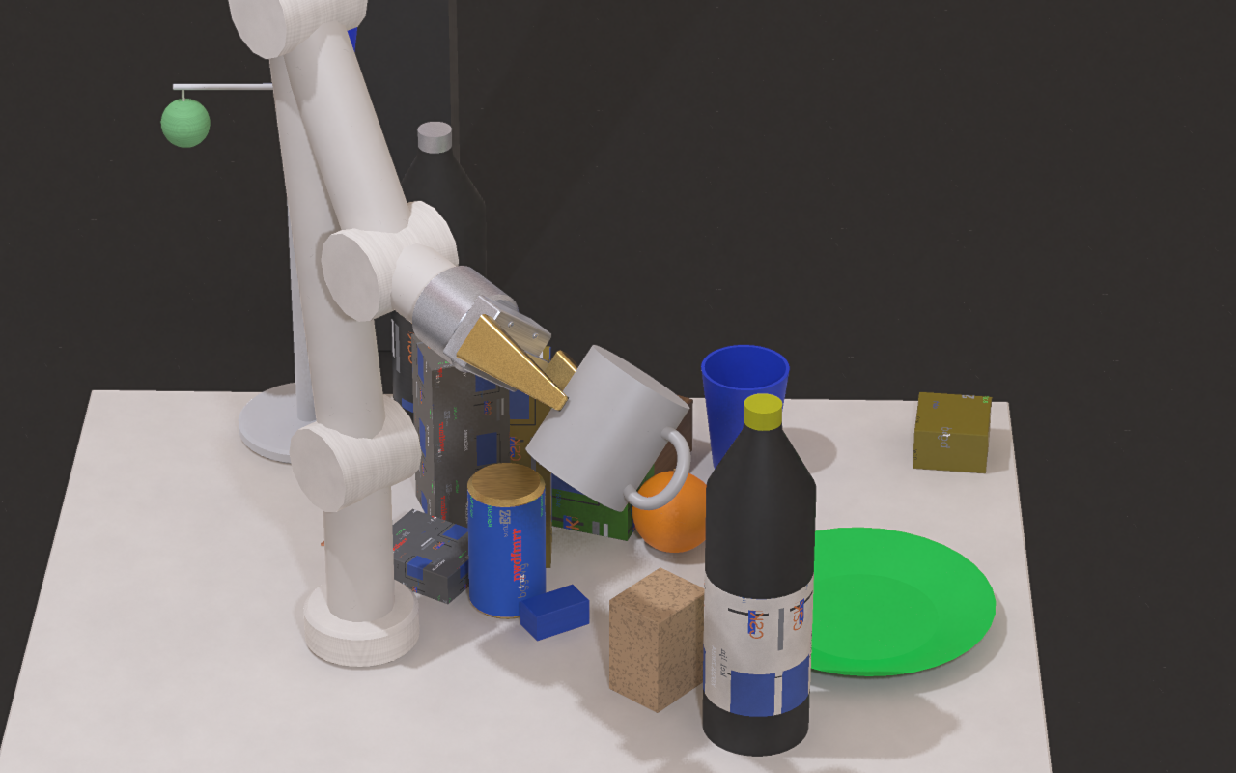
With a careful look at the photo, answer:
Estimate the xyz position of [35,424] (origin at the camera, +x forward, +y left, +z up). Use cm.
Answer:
(499.4, 72.2, -4.7)

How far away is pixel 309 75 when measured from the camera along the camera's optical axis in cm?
315.0

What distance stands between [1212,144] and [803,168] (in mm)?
579

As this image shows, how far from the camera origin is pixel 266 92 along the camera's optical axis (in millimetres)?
5765

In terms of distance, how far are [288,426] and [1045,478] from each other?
1.451 m

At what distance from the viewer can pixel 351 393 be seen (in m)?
3.283

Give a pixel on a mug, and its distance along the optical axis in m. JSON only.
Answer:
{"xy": [612, 433], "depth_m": 3.007}

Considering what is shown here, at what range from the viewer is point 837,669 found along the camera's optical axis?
3.364 meters

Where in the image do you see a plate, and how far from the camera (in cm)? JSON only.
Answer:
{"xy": [893, 602], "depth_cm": 347.4}

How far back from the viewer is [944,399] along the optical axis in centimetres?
368.9

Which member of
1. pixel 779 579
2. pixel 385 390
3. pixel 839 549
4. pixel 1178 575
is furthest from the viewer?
pixel 385 390

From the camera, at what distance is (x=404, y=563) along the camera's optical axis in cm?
348.3

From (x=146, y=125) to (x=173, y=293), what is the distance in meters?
0.481

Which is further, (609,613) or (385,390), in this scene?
(385,390)

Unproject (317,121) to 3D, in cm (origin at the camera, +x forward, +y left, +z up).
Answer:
(316.1, 23.6, 20.8)

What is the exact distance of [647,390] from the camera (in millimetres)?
3004

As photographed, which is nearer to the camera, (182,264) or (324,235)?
(324,235)

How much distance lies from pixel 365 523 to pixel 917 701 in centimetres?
48.3

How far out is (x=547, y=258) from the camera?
5.354 m
